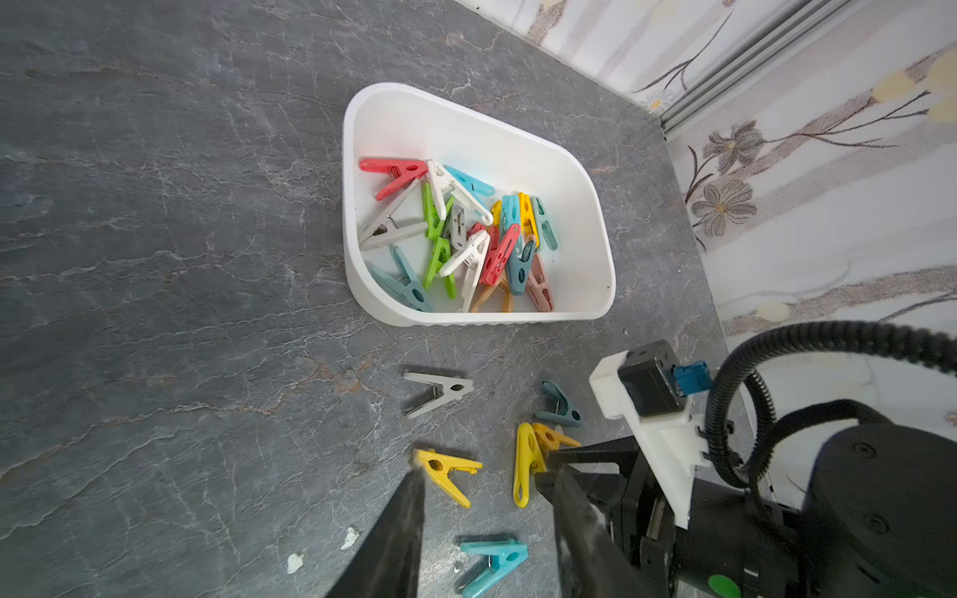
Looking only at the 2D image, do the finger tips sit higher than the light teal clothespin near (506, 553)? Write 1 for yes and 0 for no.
1
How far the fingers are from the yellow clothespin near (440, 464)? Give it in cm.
15.8cm
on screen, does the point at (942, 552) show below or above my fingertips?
below
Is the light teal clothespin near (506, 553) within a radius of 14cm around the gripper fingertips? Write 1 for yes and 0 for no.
0
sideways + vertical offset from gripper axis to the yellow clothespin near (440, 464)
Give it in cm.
3.2cm left, 11.9cm down
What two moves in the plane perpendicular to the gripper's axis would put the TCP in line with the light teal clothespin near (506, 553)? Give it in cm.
1.5cm right, 18.1cm down
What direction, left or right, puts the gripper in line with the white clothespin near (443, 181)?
left
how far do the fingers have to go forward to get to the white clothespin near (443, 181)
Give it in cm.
23.8cm
